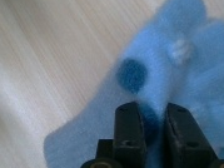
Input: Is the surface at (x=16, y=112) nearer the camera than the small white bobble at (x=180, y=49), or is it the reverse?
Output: small white bobble at (x=180, y=49)
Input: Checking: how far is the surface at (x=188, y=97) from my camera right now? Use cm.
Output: 9.7
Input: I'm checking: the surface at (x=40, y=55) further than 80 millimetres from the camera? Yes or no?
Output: Yes.
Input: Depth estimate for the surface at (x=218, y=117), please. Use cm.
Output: 10.2
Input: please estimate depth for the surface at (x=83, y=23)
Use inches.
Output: 7.1
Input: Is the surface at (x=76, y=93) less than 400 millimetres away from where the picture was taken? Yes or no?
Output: Yes.
